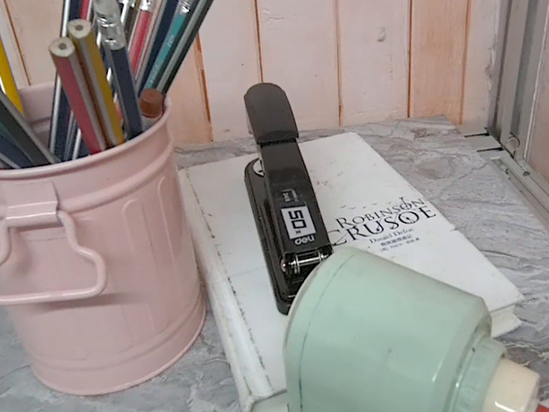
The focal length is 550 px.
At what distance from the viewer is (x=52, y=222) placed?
0.23 m

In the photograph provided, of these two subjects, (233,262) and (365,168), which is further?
(365,168)

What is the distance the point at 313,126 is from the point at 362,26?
0.306 feet

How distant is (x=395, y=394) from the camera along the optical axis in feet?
0.55

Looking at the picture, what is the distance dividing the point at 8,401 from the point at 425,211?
249 mm

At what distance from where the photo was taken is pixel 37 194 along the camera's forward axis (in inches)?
8.85

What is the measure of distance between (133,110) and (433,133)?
1.052ft

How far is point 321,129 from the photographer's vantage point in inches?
20.21

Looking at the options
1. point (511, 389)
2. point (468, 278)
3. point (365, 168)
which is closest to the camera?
point (511, 389)

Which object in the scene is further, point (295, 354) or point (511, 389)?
point (295, 354)

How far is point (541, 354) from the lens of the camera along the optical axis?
266mm

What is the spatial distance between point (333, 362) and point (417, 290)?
36mm

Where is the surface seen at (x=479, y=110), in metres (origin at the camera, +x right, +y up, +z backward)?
(0.201, 0.086, -0.511)

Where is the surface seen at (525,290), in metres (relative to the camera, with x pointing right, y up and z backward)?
(0.151, -0.047, -0.309)

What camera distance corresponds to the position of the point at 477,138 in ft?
1.66

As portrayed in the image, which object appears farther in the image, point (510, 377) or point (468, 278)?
point (468, 278)

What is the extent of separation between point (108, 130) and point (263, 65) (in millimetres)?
282

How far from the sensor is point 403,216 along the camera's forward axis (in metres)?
0.35

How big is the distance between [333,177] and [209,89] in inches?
6.04

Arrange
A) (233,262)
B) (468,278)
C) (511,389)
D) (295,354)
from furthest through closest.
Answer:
(233,262) > (468,278) > (295,354) > (511,389)

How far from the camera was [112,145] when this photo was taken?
230 millimetres

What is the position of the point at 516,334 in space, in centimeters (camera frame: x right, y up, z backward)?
(13.2, -6.5, -28.1)

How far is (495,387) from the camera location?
0.535 feet
